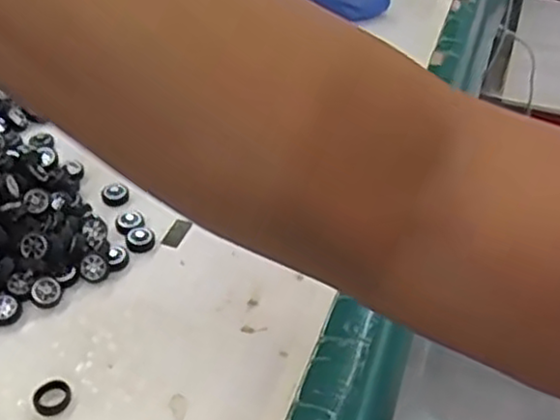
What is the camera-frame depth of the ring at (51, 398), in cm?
39.2
